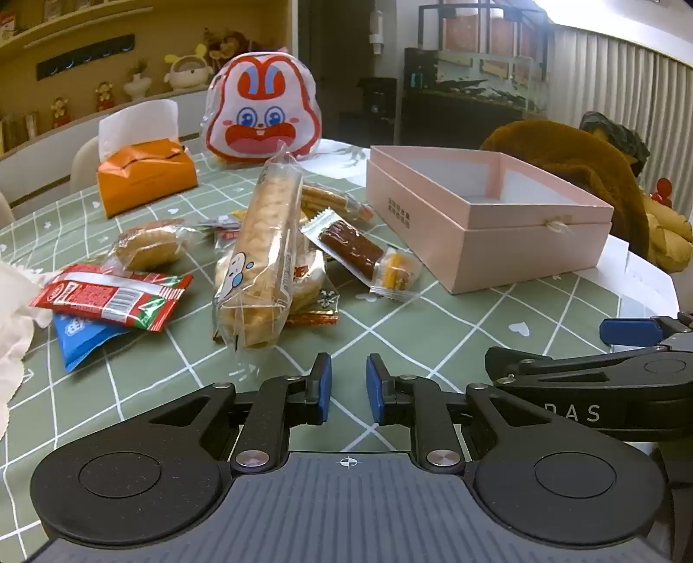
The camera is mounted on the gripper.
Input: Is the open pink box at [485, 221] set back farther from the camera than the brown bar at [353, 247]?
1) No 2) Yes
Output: 1)
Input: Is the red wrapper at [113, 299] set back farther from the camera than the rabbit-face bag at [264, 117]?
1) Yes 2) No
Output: 2)
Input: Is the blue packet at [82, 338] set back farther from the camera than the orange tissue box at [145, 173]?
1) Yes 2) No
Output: 2)
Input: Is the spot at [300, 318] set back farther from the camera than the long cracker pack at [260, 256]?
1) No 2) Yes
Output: 2)
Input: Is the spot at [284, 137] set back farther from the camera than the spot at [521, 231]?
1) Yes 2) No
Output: 1)
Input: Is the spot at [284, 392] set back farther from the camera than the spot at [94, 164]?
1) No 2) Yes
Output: 1)
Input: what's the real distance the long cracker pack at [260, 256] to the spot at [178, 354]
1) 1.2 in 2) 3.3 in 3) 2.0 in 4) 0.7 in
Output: 2)
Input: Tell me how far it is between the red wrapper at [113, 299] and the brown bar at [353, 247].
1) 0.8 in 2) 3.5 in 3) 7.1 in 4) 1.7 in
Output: 3)
